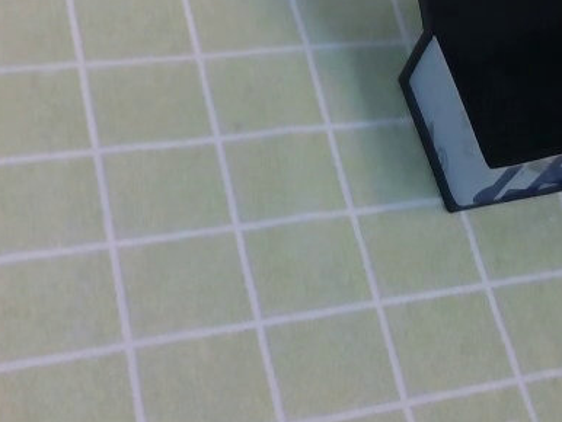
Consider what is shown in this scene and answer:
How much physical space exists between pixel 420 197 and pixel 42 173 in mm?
153

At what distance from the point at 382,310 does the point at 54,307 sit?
0.124 meters

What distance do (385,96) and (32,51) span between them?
0.495ft

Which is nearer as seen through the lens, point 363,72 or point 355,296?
point 355,296

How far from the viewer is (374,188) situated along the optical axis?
14.52 inches

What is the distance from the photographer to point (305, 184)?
364 millimetres

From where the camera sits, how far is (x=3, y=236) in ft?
1.086

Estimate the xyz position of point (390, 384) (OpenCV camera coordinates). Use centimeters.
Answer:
(4.2, 6.6, 33.3)

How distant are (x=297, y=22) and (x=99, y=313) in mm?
162

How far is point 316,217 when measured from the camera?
35.8cm

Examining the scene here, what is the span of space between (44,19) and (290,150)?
117 mm

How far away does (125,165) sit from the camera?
0.353 metres

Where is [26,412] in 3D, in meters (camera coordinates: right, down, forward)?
(-0.087, 0.069, 0.305)

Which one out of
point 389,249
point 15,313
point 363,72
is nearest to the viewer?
point 15,313

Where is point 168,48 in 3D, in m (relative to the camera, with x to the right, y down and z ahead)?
(-0.048, -0.070, 0.381)

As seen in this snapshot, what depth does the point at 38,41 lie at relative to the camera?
14.59 inches

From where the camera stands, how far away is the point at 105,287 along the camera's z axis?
329mm

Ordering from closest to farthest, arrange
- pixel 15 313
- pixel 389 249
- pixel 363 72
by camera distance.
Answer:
pixel 15 313
pixel 389 249
pixel 363 72

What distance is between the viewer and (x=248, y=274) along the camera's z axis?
342 millimetres

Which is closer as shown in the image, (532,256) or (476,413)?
(476,413)

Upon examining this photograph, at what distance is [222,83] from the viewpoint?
1.240ft

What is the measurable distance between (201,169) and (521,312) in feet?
0.470

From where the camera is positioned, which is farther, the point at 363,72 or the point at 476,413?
the point at 363,72
